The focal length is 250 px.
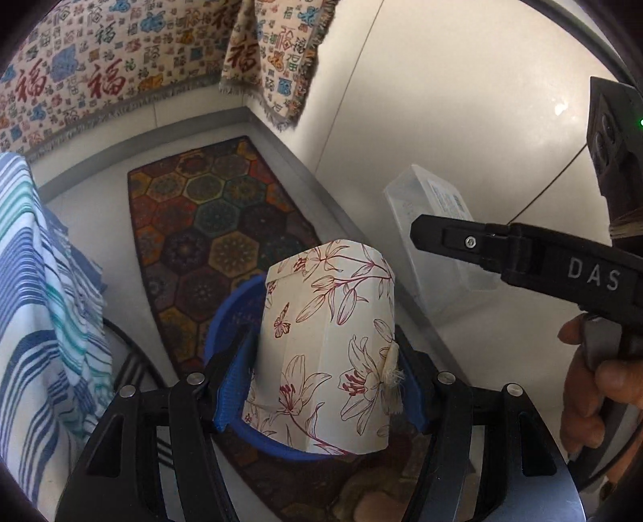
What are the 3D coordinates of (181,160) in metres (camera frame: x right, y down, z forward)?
(-0.479, -0.362, 0.694)

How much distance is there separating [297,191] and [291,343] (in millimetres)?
719

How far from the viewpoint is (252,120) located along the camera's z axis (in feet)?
2.762

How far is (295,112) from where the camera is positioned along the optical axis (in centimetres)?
56.3

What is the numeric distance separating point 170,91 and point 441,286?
864mm

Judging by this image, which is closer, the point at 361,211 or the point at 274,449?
the point at 274,449

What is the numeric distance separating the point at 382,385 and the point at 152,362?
0.549 m

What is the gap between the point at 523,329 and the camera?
343 millimetres

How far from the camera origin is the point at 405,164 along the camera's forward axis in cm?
42.3

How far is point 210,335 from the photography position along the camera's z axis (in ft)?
0.877

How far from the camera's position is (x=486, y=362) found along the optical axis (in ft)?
1.457

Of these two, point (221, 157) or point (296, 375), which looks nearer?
point (296, 375)

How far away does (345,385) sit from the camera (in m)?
0.078

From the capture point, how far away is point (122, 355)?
393 mm

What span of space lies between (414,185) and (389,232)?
406 millimetres

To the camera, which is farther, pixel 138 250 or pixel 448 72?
pixel 138 250

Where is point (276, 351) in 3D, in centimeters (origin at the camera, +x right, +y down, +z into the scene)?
(-1.8, 3.5, 9.5)
